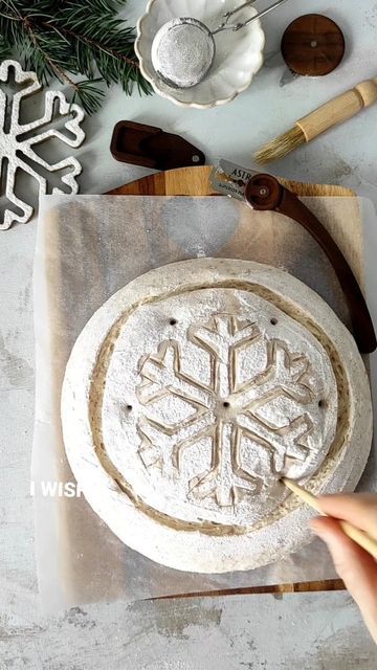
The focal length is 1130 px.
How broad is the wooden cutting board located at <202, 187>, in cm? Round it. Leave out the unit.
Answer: 18
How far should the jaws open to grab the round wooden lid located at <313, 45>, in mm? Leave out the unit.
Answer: 47
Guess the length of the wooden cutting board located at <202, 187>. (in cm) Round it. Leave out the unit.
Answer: 31
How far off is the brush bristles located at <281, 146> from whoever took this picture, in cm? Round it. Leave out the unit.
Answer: 83
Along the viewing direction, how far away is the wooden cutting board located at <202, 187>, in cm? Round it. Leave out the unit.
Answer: 82
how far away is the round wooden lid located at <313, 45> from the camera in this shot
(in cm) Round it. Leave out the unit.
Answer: 85
